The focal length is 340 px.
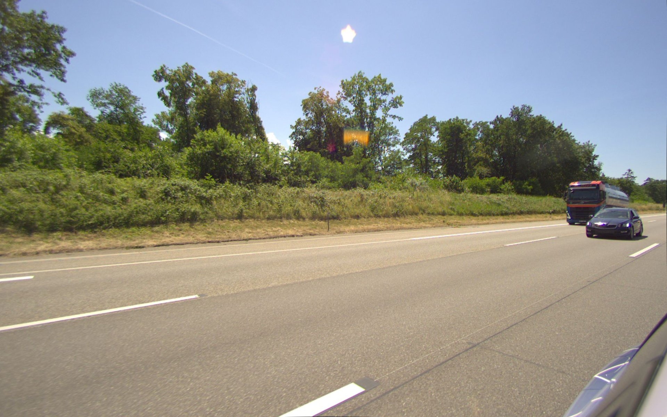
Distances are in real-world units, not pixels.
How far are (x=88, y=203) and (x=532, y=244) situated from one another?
17051 millimetres

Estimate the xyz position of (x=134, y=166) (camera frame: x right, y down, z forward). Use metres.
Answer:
(-13.38, -2.54, 23.75)

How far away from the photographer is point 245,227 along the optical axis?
622 inches

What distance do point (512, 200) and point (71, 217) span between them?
3954 centimetres

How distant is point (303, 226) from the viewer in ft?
58.3

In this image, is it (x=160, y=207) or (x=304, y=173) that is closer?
(x=160, y=207)

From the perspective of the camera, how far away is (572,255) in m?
10.3

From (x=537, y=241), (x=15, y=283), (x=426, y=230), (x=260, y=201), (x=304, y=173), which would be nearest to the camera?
(x=15, y=283)

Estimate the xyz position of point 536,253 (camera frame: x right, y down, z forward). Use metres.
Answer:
(6.34, 1.43, 10.52)

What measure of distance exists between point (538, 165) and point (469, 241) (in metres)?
64.6

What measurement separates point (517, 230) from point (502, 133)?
58679mm

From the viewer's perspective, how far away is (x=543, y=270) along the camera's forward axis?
790 cm

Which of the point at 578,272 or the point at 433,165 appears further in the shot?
the point at 433,165

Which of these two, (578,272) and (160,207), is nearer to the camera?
(578,272)

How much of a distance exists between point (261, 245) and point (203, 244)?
2.32 m

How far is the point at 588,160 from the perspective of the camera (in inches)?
2957

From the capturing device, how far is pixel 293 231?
54.1ft

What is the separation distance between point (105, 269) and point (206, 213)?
7.91 m

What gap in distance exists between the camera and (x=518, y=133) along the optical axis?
65.1 m

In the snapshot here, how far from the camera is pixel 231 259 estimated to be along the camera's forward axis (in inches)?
372

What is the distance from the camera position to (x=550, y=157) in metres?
64.3

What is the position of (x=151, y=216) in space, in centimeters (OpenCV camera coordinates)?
(-723, 48, 1404)

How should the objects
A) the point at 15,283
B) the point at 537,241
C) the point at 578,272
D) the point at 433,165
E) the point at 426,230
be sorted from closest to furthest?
1. the point at 15,283
2. the point at 578,272
3. the point at 537,241
4. the point at 426,230
5. the point at 433,165
